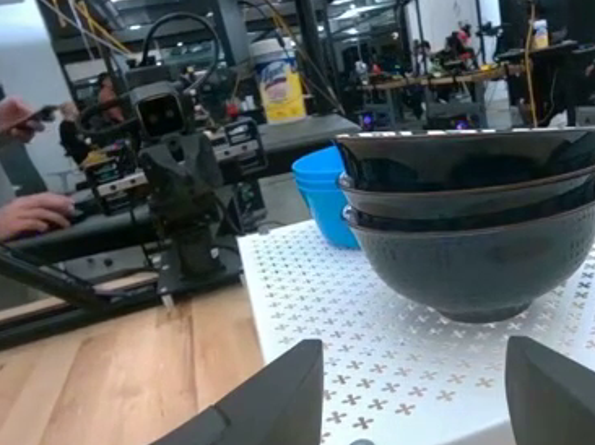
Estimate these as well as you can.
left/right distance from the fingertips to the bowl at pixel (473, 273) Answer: 0.029 m to the right.
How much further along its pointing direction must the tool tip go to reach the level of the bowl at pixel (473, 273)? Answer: Around 0.090 m.
